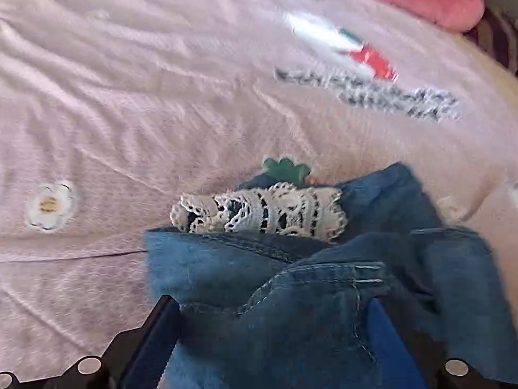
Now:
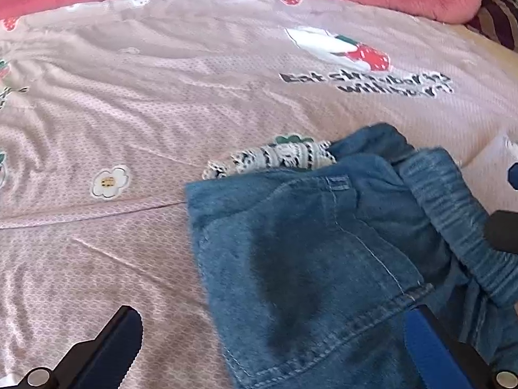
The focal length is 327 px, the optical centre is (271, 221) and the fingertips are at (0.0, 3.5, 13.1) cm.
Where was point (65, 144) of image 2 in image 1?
[1, 138]
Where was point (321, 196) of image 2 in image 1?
[340, 298]
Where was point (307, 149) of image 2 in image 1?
[314, 200]
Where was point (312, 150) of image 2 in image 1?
[320, 202]
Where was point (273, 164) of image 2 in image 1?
[271, 220]
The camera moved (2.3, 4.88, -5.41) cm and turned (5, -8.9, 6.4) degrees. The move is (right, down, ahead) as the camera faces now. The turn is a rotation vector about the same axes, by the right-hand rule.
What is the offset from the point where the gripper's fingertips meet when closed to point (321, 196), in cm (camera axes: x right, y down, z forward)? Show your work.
In image 1: (340, 298)
Lens distortion: small
Corrected for the turn = (340, 298) rotated by (-5, 8.9, -6.4) degrees = (408, 322)
Disparity in y = 322 − 196 = 126 px
Pixels from centre = 322 − 221 = 101 px
Depth = (focal length × move down − pixels from centre × move ahead) ÷ disparity = (327 × 4.88 − 101 × (-5.41)) ÷ 126 = (1595.76 − (-546.41)) ÷ 126 = 2142.17 ÷ 126 = 17.0 cm
Right of the camera = (x − centre x) × depth ÷ focal length = (321 − 271) × 17.0 ÷ 327 = 2.6 cm
Down from the camera = (y − centre y) × depth ÷ focal length = (196 − 221) × 17.0 ÷ 327 = -1.3 cm
Offset = (right, down, depth) − fingertips = (2.6, -1.3, 17.0) − (0.0, 3.5, 13.1) = (2.6, -4.8, 3.9) cm
Would closing now pinch that exact spot? no
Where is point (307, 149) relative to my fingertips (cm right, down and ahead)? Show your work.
In image 1: (314, 200)
Lens distortion: small
Corrected for the turn = (314, 200) rotated by (-5, 8.9, -6.4) degrees = (366, 221)
Disparity in y = 221 − 149 = 72 px
Pixels from centre = 221 − 221 = 0 px
Depth = (focal length × move down − pixels from centre × move ahead) ÷ disparity = (327 × 4.88 − 0 × (-5.41)) ÷ 72 = (1595.76 − 0) ÷ 72 = 1595.76 ÷ 72 = 22.2 cm
Right of the camera = (x − centre x) × depth ÷ focal length = (307 − 271) × 22.2 ÷ 327 = 2.4 cm
Down from the camera = (y − centre y) × depth ÷ focal length = (149 − 221) × 22.2 ÷ 327 = -4.9 cm
Offset = (right, down, depth) − fingertips = (2.4, -4.9, 22.2) − (0.0, 3.5, 13.1) = (2.4, -8.4, 9.1) cm
Would closing now pinch that exact spot? no
